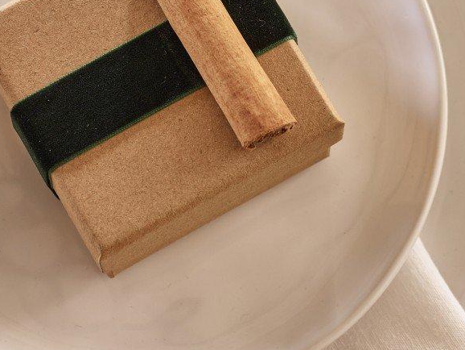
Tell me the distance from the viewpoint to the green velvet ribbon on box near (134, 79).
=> About 21.8 inches.
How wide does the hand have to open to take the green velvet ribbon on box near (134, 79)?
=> Approximately 1.1 inches.
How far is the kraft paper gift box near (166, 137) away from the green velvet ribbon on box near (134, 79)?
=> It's about 0.9 inches.
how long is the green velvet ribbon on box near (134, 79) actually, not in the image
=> It measures roughly 3.9 inches.
